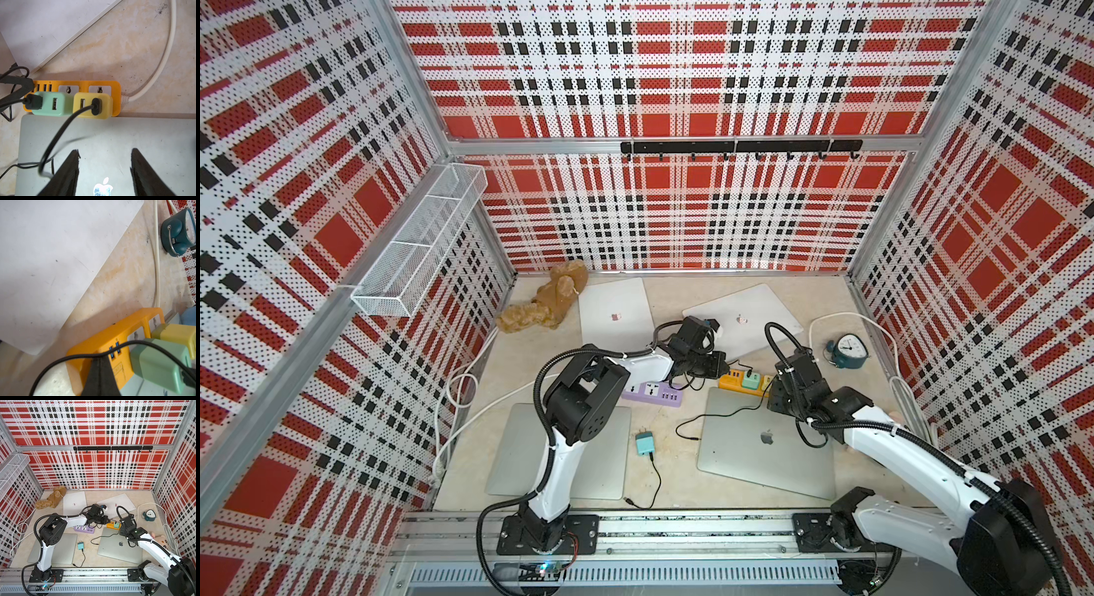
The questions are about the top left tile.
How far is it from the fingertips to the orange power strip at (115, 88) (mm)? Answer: About 93 mm straight-line.
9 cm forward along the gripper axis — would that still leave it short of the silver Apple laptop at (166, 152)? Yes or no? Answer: no
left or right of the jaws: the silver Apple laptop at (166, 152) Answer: I'm going with right.
